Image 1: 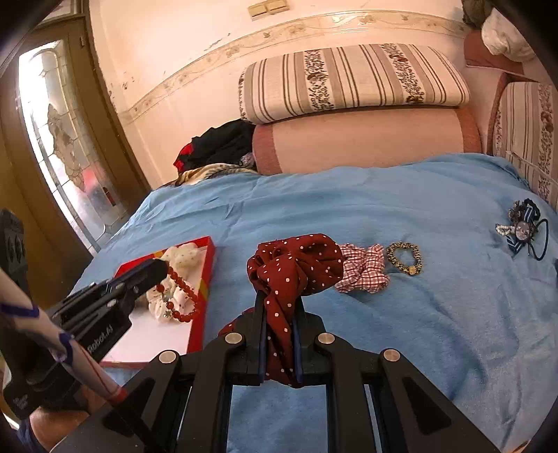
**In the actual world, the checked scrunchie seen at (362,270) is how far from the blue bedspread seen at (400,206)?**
around 7.6 inches

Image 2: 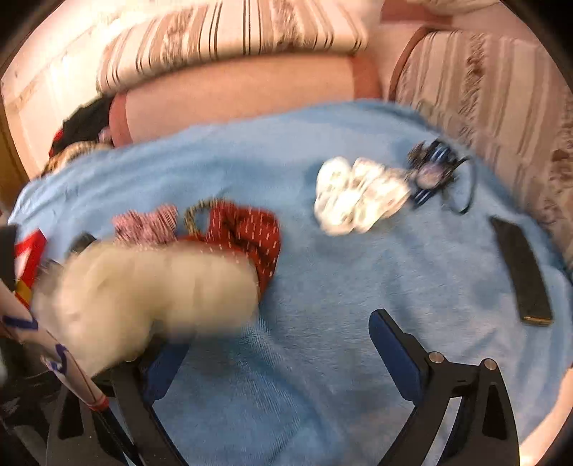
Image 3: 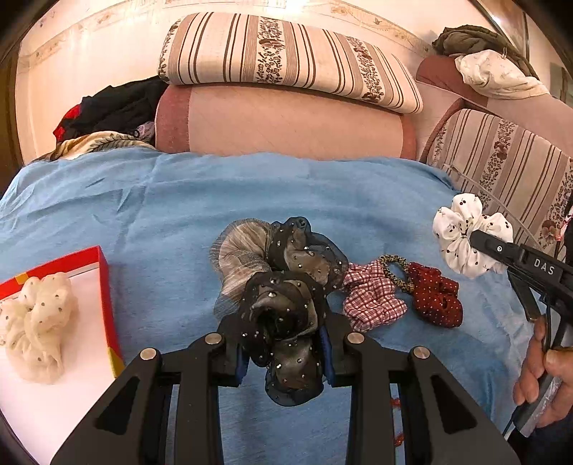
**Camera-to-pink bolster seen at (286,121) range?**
around 19.5 inches

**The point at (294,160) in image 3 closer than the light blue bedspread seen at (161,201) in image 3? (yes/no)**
no

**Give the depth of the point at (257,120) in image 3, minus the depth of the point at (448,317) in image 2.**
13.8 inches

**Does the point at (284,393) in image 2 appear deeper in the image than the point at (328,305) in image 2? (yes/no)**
no

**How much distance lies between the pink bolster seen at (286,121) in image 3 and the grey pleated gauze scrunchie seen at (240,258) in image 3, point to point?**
around 19.1 inches

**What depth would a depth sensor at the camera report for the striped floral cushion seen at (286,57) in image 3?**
around 15.2 inches

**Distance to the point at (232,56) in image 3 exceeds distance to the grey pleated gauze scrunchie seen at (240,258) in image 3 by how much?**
around 9.2 inches

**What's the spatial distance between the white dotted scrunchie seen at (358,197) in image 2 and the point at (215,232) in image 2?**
around 4.6 inches

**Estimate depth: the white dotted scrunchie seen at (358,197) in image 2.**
around 6.5 inches

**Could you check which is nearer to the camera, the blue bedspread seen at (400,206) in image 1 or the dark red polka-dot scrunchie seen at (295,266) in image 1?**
the dark red polka-dot scrunchie

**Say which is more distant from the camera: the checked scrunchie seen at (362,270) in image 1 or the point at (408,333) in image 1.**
the checked scrunchie seen at (362,270) in image 1

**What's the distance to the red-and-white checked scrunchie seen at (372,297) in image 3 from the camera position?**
around 7.6 inches

